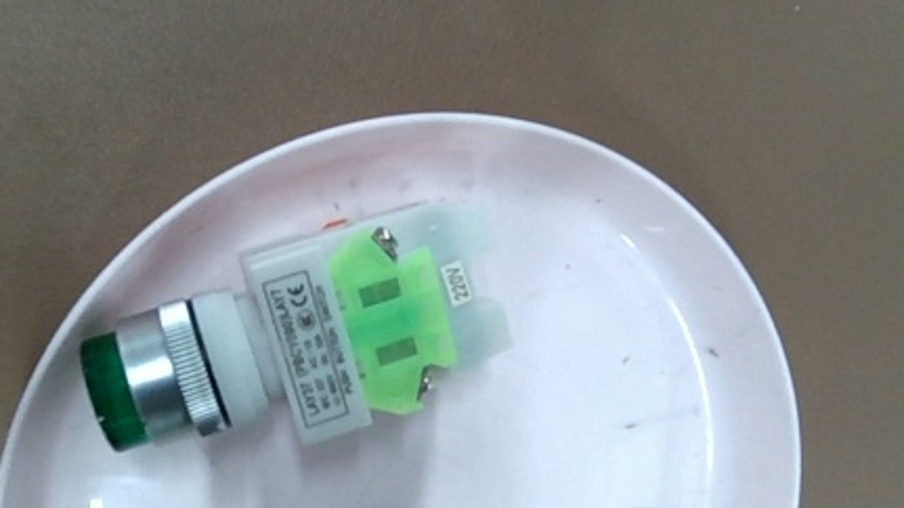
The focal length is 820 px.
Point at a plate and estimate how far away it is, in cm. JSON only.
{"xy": [603, 481], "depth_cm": 20.6}
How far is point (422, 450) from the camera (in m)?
0.192
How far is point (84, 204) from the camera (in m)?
0.165
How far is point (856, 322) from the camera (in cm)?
21.8
